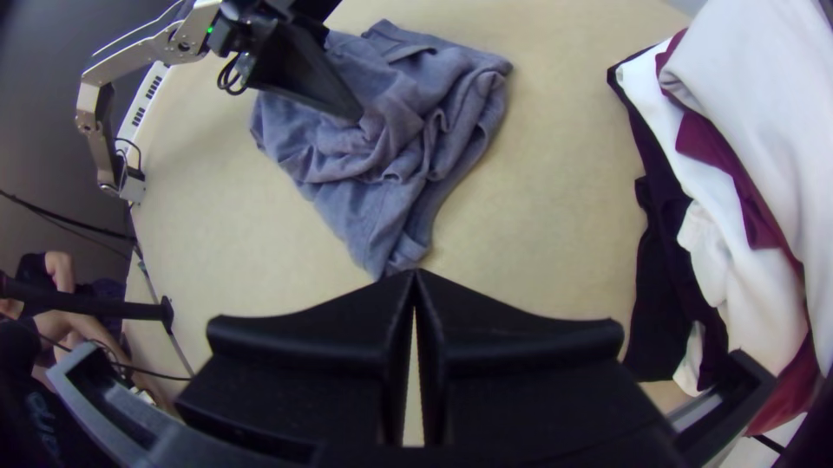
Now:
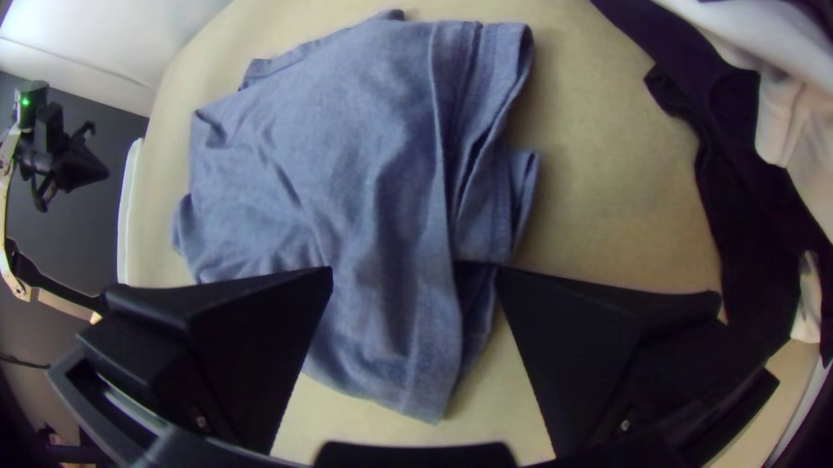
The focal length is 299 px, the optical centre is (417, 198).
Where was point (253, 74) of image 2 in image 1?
[380, 30]
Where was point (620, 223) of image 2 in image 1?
[587, 248]
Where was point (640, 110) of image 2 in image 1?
[625, 195]
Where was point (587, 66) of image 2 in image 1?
[607, 157]
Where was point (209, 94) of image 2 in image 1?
hidden
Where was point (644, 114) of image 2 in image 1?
[625, 198]
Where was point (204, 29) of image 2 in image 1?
out of view
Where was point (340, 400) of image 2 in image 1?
hidden
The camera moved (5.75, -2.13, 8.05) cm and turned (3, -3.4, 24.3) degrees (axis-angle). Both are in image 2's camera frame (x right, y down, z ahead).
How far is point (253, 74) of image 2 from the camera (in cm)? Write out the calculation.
Same point in image 1: (380, 30)
Lens distortion: too large to triangulate
Depth ≈ 23.4 cm
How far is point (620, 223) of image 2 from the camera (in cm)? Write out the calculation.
Same point in image 1: (587, 248)
Lens distortion: too large to triangulate
Depth ≈ 10.5 cm
